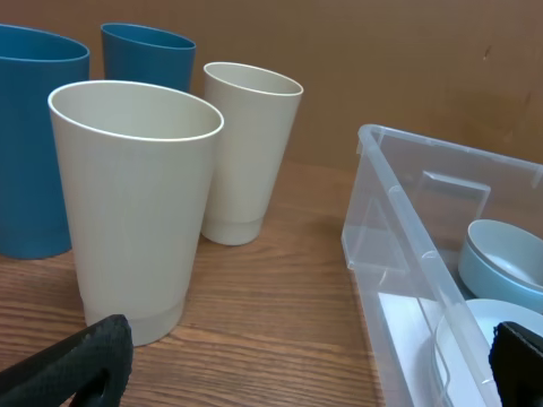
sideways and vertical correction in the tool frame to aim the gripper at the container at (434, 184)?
You'd move 14.3 cm to the right and 9.9 cm down.
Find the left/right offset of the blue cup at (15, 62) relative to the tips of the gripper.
18.2 cm to the left, roughly.
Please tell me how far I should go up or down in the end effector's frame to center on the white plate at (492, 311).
You'd move 16.3 cm down.
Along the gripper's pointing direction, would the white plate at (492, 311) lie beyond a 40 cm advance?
No.
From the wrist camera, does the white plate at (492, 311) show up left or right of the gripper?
Pretty sure it's right.
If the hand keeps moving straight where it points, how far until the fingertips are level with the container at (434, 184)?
I'd say 33.3 cm.
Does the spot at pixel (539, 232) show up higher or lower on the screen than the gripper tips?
In the picture, the spot at pixel (539, 232) appears higher than the gripper tips.
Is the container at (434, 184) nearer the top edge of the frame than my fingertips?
Yes.
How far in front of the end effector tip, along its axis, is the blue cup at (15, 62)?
Estimated 16.5 cm.
